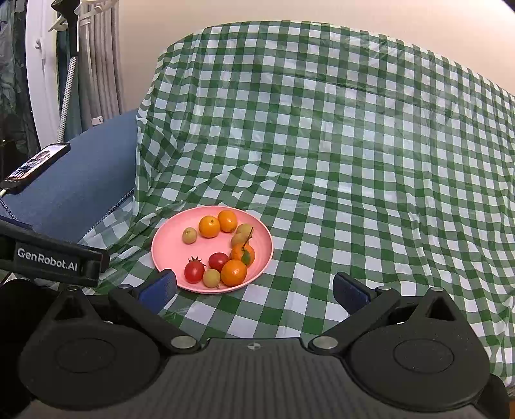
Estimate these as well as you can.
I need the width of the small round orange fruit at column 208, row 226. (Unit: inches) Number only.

1.5

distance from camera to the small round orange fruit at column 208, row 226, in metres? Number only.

0.407

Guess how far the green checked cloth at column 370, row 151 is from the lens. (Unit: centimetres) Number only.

58.3

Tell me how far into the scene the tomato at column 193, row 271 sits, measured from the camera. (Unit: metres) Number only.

0.332

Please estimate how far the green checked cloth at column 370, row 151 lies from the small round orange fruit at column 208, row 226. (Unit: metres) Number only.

0.471

